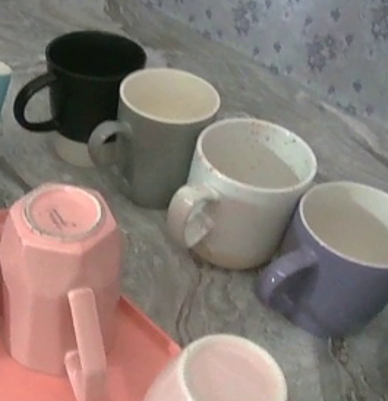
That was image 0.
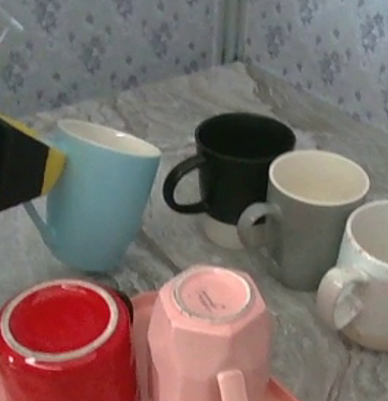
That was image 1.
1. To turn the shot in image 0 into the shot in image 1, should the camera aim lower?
no
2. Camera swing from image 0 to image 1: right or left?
left
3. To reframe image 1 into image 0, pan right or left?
right
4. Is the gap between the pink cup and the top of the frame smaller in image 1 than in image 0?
no
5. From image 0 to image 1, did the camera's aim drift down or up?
up
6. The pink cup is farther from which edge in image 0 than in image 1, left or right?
right
